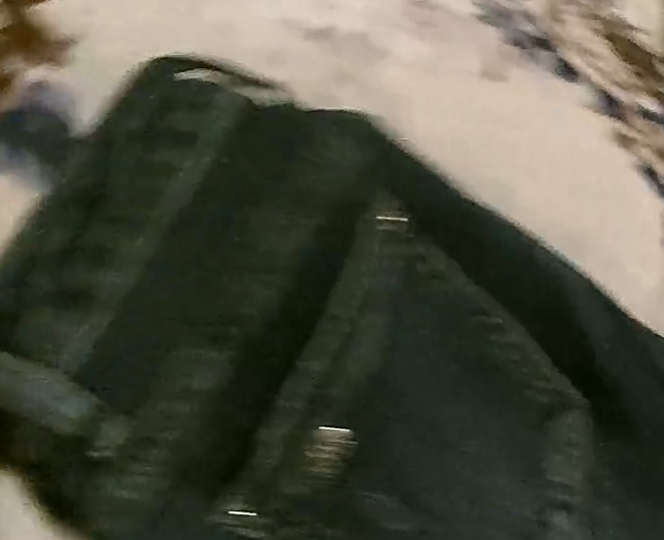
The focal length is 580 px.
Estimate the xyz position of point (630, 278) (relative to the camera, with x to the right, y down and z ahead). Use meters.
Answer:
(0.131, -0.004, 0.232)

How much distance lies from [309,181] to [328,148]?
0.052 feet

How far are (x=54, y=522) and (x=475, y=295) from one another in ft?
0.515

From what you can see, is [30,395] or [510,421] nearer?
[30,395]

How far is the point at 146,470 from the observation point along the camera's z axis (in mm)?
150

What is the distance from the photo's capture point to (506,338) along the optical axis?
19.3 cm

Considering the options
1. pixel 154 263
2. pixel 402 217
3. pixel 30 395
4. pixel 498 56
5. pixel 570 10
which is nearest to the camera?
pixel 30 395

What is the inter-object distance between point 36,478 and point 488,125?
0.737 ft

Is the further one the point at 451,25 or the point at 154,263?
the point at 451,25

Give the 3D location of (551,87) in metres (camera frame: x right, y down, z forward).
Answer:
(0.111, -0.099, 0.273)

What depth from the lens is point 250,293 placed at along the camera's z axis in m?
0.171

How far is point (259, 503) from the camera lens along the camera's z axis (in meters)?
0.155

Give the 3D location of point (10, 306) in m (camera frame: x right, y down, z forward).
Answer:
(-0.092, 0.006, 0.150)

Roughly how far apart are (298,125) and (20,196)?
0.107m

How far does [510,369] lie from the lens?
0.620 feet

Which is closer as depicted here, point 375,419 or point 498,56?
point 375,419

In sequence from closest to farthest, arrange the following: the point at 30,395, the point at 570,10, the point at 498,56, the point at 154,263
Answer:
the point at 30,395, the point at 154,263, the point at 498,56, the point at 570,10

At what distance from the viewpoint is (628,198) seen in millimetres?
251

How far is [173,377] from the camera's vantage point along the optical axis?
6.19 inches

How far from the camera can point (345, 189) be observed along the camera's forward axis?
19.3 centimetres

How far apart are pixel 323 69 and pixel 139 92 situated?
83 mm

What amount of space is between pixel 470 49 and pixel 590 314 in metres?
0.142

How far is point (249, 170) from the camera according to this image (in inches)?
7.36
